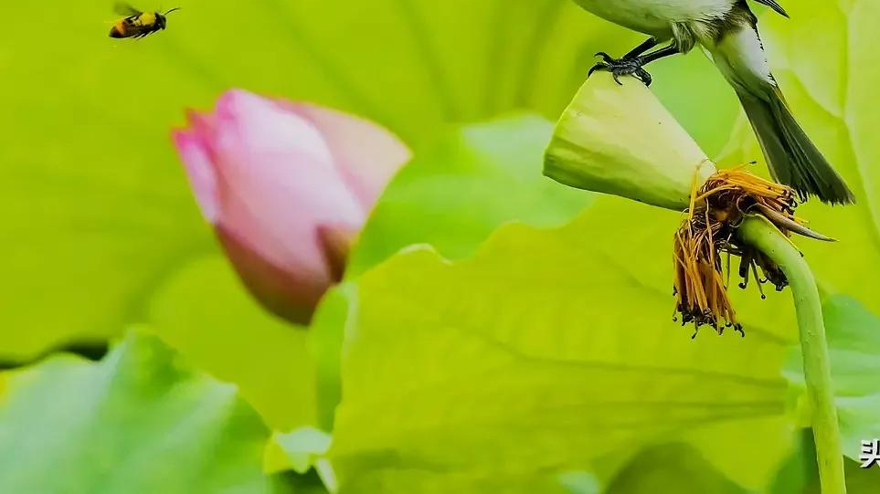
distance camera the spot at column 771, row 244 698 mm
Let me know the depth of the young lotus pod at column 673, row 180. 705 mm
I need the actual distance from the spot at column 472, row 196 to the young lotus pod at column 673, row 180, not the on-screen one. 261 mm
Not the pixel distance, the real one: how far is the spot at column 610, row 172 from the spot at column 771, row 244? 56 mm
